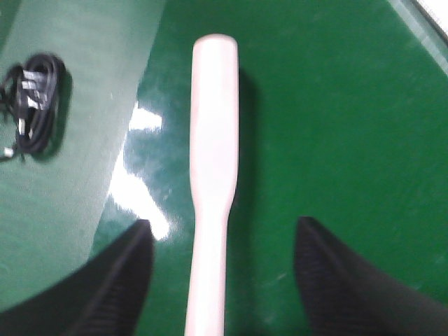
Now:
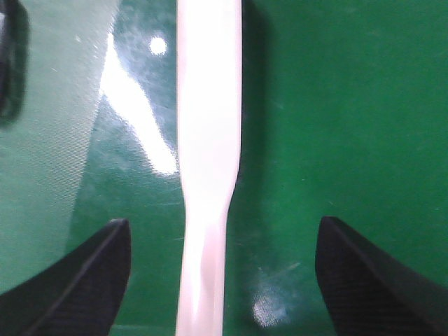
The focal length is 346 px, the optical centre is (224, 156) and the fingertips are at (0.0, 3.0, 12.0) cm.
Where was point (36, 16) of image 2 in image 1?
[79, 78]
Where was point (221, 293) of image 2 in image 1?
[223, 291]
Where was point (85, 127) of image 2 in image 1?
[110, 163]
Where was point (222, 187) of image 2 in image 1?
[223, 189]
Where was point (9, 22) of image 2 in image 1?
[58, 81]
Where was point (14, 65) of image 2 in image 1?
[57, 114]
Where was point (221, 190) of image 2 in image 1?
[222, 191]
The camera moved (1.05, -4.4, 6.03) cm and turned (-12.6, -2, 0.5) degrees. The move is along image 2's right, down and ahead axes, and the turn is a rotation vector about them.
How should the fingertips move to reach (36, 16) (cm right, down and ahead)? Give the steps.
Match in image 1: (79, 78)
Lens distortion: small
With the camera's turn undone = (79, 78) rotated by (12.6, 2, -0.5) degrees = (81, -4)
Shift in x = 81 - 36 = 45 px
Pixels from centre = 81 - 224 = -143 px
Depth = (focal length · move right - pixels from centre · move ahead) / shift = (346 · 1.05 - (-143) · 6.03) / 45 = (363.3 - (-862.29)) / 45 = 1225.59 / 45 = 27.2 cm
Right of the camera = (x - centre x) · depth / focal length = (36 - 224) · 27.2 / 346 = -14.8 cm
Down from the camera = (y - centre y) · depth / focal length = (16 - 156) · 27.2 / 346 = -11.0 cm
From the fingertips = (right, down, depth) - fingertips = (-14.8, -11.0, 27.2) - (0.0, 3.0, 12.0) = (-14.8, -14.0, 15.2) cm
Between the fingers? no
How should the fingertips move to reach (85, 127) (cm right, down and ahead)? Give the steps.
Match in image 1: (110, 163)
Lens distortion: small
With the camera's turn undone = (110, 163) rotated by (12.6, 2, -0.5) degrees = (121, 87)
Shift in y = 87 - 127 = -40 px
Pixels from centre = 87 - 156 = -69 px
Depth = (focal length · move down - pixels from centre · move ahead) / shift = (346 · (-4.4) - (-69) · 6.03) / (-40) = (-1522.4 - (-416.07)) / (-40) = -1106.33 / (-40) = 27.7 cm
Right of the camera = (x - centre x) · depth / focal length = (85 - 224) · 27.7 / 346 = -11.1 cm
Down from the camera = (y - centre y) · depth / focal length = (127 - 156) · 27.7 / 346 = -2.3 cm
From the fingertips = (right, down, depth) - fingertips = (-11.1, -2.3, 27.7) - (0.0, 3.0, 12.0) = (-11.1, -5.3, 15.7) cm
Between the fingers? no
